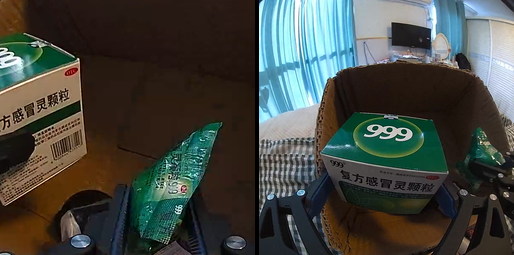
the crinkled green foil sachet located at (175, 180) camera distance (cm):
11
pixel (31, 147) to the crinkled green foil sachet located at (175, 180) dist (cm):
9
further back: pixel (162, 186) or pixel (238, 42):
pixel (238, 42)
pixel (113, 36) vs pixel (203, 219) nearer camera:
pixel (203, 219)
